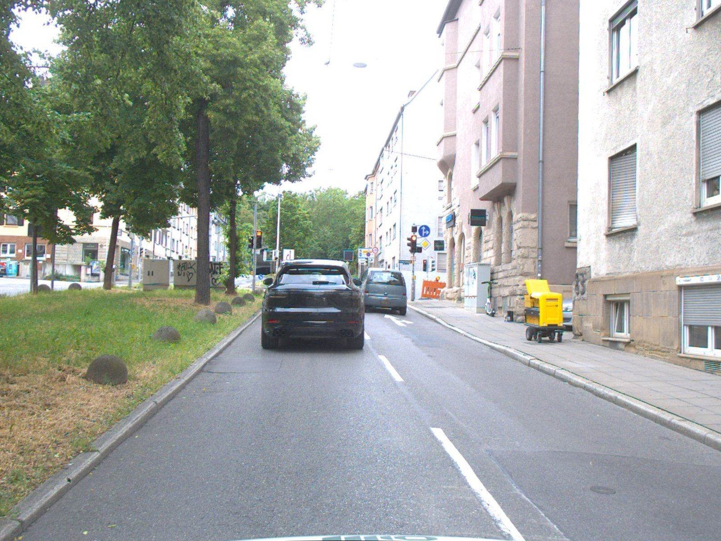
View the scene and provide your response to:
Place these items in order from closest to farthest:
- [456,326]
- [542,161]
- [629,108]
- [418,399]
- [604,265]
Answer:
1. [418,399]
2. [629,108]
3. [604,265]
4. [456,326]
5. [542,161]

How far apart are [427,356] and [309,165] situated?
17.1m

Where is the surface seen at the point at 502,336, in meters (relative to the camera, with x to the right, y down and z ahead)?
(3.65, 1.63, 18.81)

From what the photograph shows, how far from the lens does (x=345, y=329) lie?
43.2 ft

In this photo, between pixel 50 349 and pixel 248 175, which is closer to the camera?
pixel 50 349

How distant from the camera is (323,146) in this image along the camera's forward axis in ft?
97.7

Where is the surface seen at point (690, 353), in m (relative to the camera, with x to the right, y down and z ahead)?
(5.77, 1.39, 12.91)

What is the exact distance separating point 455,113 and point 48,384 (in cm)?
2998

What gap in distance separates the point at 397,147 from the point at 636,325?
47.7 metres

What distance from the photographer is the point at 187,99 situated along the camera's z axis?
33.1ft

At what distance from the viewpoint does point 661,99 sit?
47.4 ft

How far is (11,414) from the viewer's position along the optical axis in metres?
6.45

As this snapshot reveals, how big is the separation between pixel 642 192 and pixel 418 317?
1175cm

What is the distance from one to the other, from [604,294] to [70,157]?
16.4 meters

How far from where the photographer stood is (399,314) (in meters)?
26.0

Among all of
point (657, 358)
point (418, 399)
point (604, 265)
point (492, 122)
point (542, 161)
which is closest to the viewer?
point (418, 399)

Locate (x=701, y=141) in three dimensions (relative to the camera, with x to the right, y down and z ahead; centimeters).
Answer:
(601, -217, 1299)

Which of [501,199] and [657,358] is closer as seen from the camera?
[657,358]

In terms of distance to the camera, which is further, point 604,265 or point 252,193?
point 252,193

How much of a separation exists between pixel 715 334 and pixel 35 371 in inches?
413

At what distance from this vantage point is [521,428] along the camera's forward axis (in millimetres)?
7544

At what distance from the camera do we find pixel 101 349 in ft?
34.5

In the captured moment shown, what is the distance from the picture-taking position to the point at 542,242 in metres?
23.6
